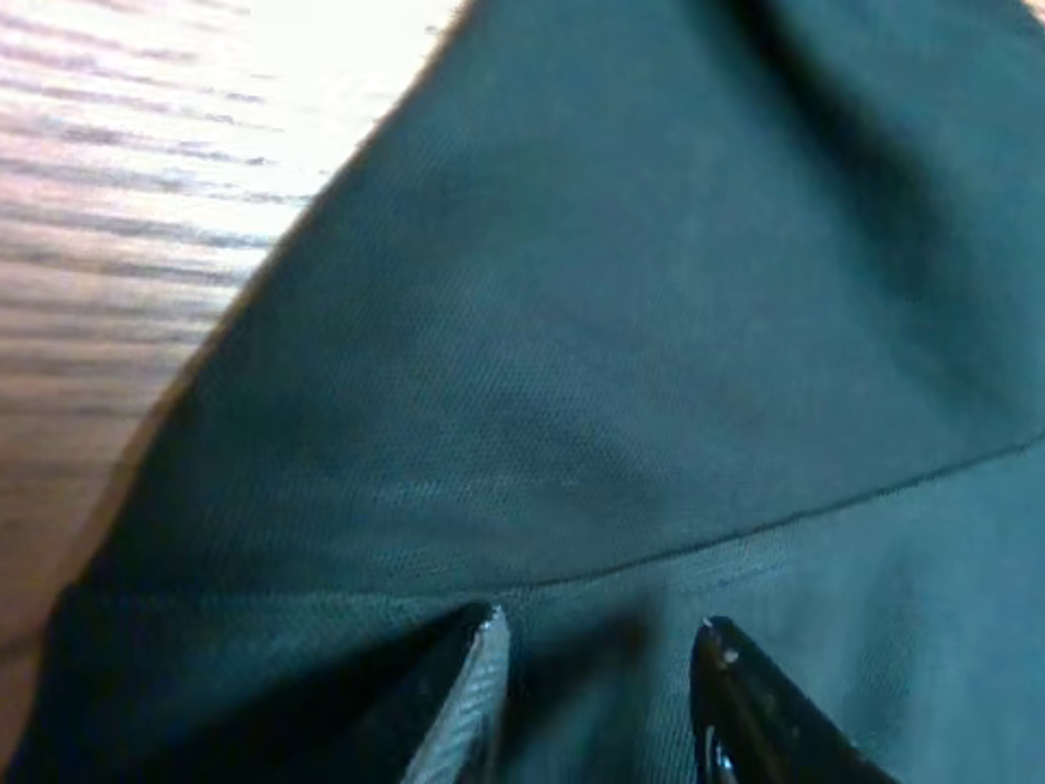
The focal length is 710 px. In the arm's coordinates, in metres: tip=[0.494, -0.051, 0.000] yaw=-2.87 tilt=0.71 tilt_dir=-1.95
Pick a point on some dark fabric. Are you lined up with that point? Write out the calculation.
Dark fabric: pixel (673, 360)
Going straight down, the gripper lands at: (561, 627)
Offset right in the image ≈ 0.019 m
Offset up in the image ≈ 0.041 m
Image right, in the arm's axes = (cos(yaw), sin(yaw)) = (cos(-2.87), sin(-2.87)) = (-0.963, -0.268)
Image up, in the arm's axes = (-sin(yaw), cos(yaw)) = (0.268, -0.963)
Move = offset right * image right + offset up * image up = 0.019 * (-0.963, -0.268) + 0.041 * (0.268, -0.963) = (-0.007, -0.045) m
Target = tip + move = (0.494, -0.051) + (-0.007, -0.045) = (0.487, -0.096) m
Distance to move = sqrt((-0.007)^2 + (-0.045)^2) = 0.046 m
Lined up (within 0.02 m)? 0.046 >= 0.02, so no
